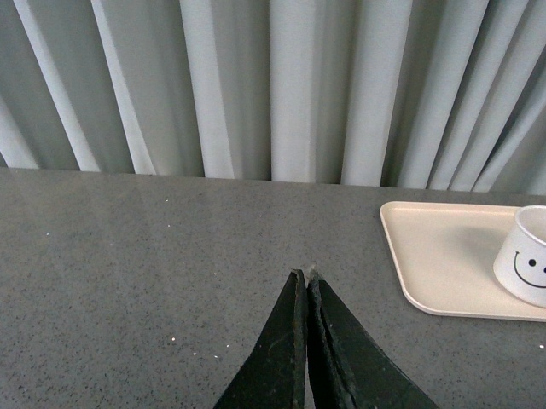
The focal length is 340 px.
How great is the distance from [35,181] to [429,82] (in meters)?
0.73

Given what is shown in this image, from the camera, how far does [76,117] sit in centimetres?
60.0

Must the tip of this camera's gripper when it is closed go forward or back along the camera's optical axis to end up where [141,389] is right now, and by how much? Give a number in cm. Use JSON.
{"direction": "forward", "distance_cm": 20.7}

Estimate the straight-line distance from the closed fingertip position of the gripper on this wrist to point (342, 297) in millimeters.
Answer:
322

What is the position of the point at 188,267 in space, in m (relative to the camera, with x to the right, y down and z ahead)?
(-0.110, 0.077, 0.447)

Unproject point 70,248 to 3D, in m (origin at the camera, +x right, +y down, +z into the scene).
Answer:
(-0.289, 0.055, 0.484)

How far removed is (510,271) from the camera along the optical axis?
0.40 meters

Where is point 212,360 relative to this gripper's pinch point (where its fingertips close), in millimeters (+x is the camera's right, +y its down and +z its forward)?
(-68, 127, 233)

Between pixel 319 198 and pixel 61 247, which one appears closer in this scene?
pixel 61 247

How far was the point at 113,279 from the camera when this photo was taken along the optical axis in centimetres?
42.9

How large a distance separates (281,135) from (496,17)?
13.36 inches

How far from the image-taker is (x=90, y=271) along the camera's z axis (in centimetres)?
44.2

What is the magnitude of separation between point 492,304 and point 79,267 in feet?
1.70

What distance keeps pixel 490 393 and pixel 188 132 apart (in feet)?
1.92

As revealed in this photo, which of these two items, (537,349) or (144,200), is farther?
(144,200)

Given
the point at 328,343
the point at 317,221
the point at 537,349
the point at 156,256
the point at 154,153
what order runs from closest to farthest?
1. the point at 328,343
2. the point at 537,349
3. the point at 156,256
4. the point at 317,221
5. the point at 154,153

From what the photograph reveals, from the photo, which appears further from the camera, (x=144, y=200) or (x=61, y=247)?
(x=144, y=200)

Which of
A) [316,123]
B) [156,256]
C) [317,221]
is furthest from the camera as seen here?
[316,123]

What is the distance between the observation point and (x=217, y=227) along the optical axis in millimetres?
526

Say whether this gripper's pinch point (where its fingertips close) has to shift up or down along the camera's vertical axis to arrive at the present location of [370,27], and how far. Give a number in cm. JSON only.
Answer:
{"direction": "up", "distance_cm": 28.0}

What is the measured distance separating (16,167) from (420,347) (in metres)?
0.81

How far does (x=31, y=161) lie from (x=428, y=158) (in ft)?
2.51

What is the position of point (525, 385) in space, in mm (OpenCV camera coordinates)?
(235, 164, 314)

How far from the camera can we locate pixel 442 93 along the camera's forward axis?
0.50 metres

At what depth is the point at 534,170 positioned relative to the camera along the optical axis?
0.59 metres

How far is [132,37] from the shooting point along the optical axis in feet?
1.68

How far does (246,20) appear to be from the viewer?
0.51 meters
